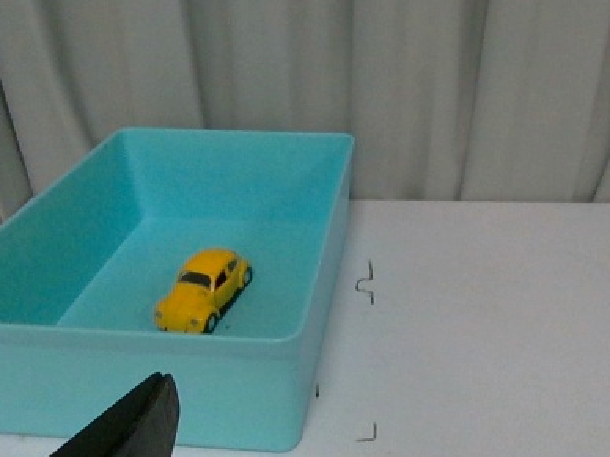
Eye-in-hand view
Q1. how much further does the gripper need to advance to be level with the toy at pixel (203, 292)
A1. around 31.0cm

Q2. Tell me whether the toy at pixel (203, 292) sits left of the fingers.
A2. yes

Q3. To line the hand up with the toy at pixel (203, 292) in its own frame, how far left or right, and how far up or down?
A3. left by 12.8cm, down by 19.4cm

